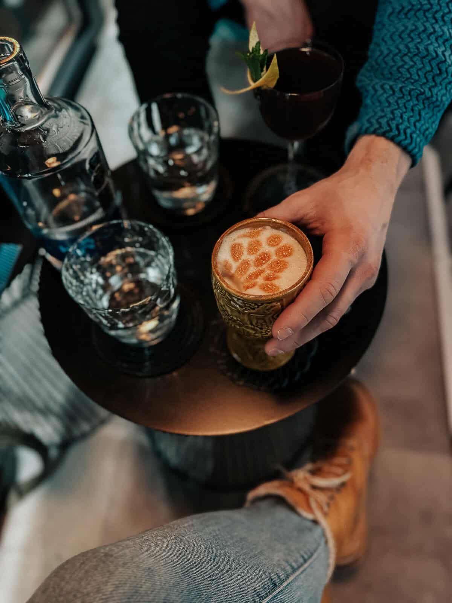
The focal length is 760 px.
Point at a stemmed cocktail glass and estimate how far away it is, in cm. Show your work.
Location: (297, 112)
Edges: (264, 207), (318, 42)
Size in pixels = √((318 - 264)² + (207 - 42)²) = 174 px
Real size ≈ 14.1 cm
Distance from the camera = focal length · real size / size in pixels = 760 · 14.1 / 174 = 61.6 cm
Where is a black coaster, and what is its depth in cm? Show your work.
Location: (161, 350)
Edges: (109, 363), (203, 322)
Size in pixels = √((203 - 109)² + (363 - 322)²) = 103 px
Real size ≈ 8.3 cm
Distance from the camera = focal length · real size / size in pixels = 760 · 8.3 / 103 = 61.2 cm
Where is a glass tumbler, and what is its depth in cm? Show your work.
Location: (125, 280)
Edges: (93, 228), (161, 339)
Size in pixels = √((161 - 93)² + (339 - 228)²) = 130 px
Real size ≈ 11.0 cm
Distance from the camera = focal length · real size / size in pixels = 760 · 11.0 / 130 = 64.3 cm
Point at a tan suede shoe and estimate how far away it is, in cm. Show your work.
Location: (335, 474)
Edges: (322, 602), (349, 378)
Size in pixels = √((349 - 322)² + (602 - 378)²) = 226 px
Real size ≈ 22.0 cm
Distance from the camera = focal length · real size / size in pixels = 760 · 22.0 / 226 = 74.0 cm
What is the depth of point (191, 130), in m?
0.72
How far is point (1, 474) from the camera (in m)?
0.79
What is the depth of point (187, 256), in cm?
67.1
